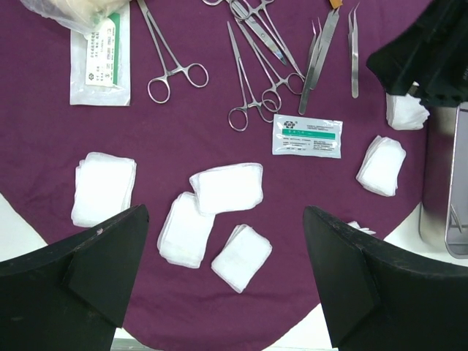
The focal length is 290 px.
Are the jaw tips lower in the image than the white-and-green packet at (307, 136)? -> yes
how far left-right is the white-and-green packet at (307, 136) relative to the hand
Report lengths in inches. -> right: 3.8 inches
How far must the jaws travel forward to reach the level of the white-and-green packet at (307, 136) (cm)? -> about 18.4 centimetres
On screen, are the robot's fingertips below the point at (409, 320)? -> no
